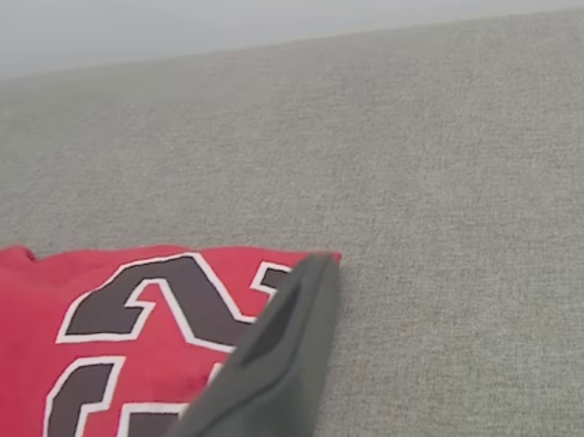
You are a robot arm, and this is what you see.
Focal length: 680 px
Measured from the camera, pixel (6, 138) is 0.48 m away.
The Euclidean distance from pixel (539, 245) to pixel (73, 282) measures 0.18 m.
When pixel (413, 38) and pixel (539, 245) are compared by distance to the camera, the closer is pixel (539, 245).
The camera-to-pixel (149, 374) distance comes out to 0.23 m.
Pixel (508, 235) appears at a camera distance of 0.27 m.
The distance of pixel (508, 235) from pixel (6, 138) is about 0.34 m.
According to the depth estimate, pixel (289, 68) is 0.44 m from the camera.
